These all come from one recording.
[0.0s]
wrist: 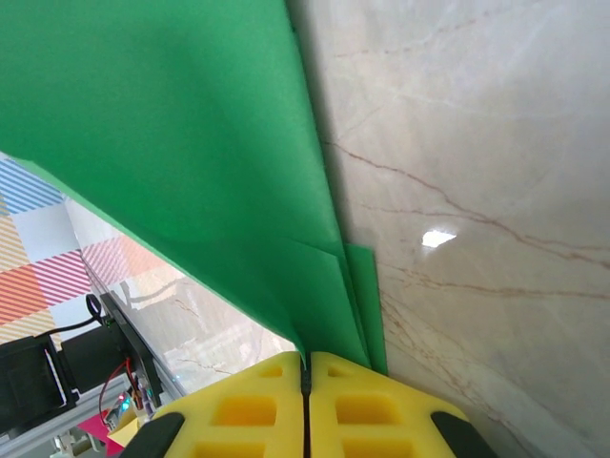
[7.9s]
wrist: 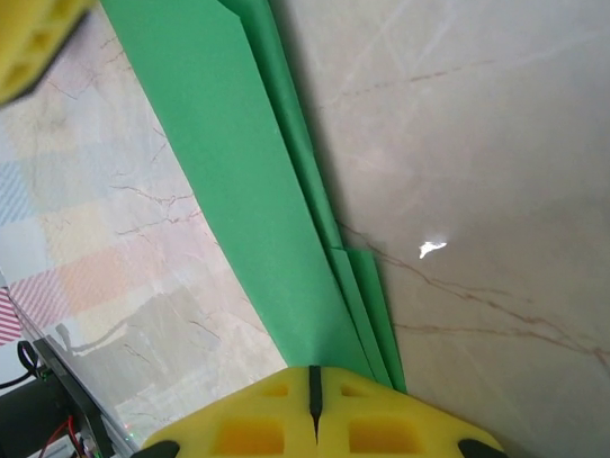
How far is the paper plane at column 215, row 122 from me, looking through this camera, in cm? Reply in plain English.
The distance between the lens and the paper plane at column 215, row 122 is 8.8 centimetres.
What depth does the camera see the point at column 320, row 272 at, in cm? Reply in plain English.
The point at column 320, row 272 sits 8.0 centimetres from the camera.
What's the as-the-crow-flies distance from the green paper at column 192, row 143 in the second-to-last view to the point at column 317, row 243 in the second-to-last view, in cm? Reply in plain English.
Measured point to point, the green paper at column 192, row 143 in the second-to-last view and the point at column 317, row 243 in the second-to-last view are 3.6 centimetres apart.
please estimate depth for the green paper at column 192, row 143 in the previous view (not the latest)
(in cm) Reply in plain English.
Seen from the camera, the green paper at column 192, row 143 in the previous view (not the latest) lies at a depth of 8.4 centimetres.
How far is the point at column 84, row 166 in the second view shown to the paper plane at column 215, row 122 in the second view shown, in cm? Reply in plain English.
Measured in 3D, the distance from the point at column 84, row 166 in the second view shown to the paper plane at column 215, row 122 in the second view shown is 10.7 centimetres.
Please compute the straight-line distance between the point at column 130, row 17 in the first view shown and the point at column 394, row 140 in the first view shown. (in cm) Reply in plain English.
In the real scene, the point at column 130, row 17 in the first view shown and the point at column 394, row 140 in the first view shown are separated by 6.3 centimetres, point to point.
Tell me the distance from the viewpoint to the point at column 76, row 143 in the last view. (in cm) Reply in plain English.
The point at column 76, row 143 in the last view is at a depth of 17.0 centimetres.
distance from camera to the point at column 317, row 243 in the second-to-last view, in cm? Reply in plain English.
The camera is separated from the point at column 317, row 243 in the second-to-last view by 8.1 centimetres.
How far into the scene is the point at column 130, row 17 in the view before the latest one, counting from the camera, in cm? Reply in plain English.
The point at column 130, row 17 in the view before the latest one is at a depth of 8.0 centimetres.
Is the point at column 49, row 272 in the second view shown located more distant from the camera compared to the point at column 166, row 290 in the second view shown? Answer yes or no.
Yes.
